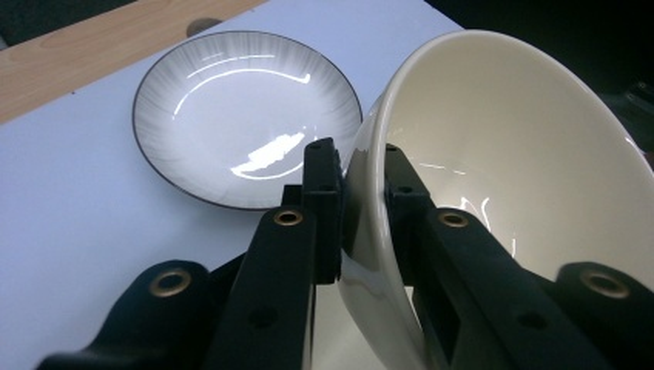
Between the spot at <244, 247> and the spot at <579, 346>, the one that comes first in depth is the spot at <579, 346>.
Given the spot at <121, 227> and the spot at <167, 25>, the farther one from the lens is the spot at <167, 25>.
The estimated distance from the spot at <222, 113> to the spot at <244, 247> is 12.5 cm.
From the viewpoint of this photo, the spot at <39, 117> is 26.8 cm away.
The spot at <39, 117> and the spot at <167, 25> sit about 16.5 cm from each other.
